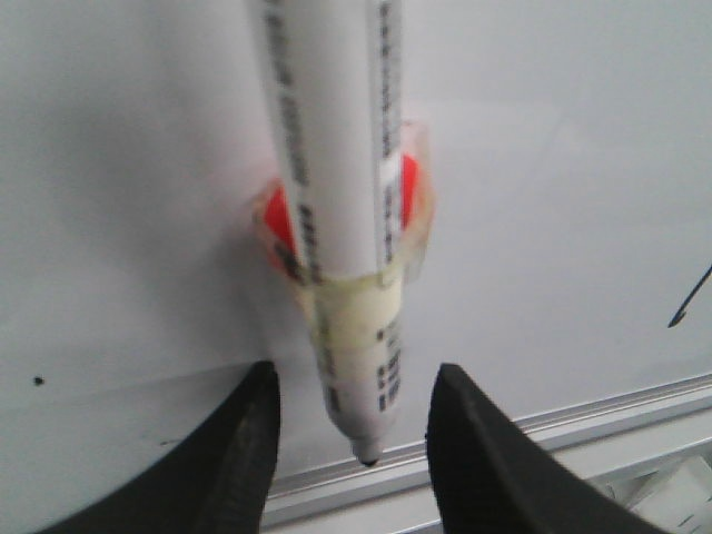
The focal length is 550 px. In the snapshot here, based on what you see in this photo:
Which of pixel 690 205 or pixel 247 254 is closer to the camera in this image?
pixel 247 254

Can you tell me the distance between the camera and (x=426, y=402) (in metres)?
0.157

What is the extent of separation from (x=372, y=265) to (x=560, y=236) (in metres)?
0.069

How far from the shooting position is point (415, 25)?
0.081 meters

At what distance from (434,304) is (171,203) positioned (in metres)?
0.065

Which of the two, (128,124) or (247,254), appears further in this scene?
(247,254)

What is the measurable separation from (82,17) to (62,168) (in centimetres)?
2.2

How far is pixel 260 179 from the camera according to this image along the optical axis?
0.295ft

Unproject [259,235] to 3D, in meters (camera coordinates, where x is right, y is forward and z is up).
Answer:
(-0.017, 0.096, 0.002)

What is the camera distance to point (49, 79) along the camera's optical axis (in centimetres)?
7.1

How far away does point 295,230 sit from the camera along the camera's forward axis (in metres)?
0.072

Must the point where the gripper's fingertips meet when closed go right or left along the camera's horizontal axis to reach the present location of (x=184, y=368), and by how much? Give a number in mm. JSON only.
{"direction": "left", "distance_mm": 36}

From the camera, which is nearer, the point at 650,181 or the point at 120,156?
the point at 120,156

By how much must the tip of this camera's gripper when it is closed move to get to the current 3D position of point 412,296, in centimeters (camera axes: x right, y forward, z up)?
(1.3, 0.6, 2.1)

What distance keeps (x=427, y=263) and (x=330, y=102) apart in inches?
2.63

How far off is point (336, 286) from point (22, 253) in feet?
0.166

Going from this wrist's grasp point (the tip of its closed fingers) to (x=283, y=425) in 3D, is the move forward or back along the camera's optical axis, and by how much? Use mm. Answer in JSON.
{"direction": "forward", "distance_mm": 25}

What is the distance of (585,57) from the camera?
94mm

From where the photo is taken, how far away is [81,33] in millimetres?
68

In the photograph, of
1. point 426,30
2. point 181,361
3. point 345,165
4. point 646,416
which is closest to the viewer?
point 345,165

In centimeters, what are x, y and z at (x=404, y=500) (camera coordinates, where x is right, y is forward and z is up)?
(1.8, 20.9, -9.6)

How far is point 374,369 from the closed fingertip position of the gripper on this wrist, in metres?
0.034

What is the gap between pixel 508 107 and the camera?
0.315 ft

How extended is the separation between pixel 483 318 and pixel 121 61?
100 mm

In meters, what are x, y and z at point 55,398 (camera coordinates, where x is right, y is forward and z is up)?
(-0.060, 0.109, -0.030)

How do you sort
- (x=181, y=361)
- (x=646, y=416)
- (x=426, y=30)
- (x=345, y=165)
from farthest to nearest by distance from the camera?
1. (x=646, y=416)
2. (x=181, y=361)
3. (x=426, y=30)
4. (x=345, y=165)

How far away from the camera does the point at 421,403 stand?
6.13 inches
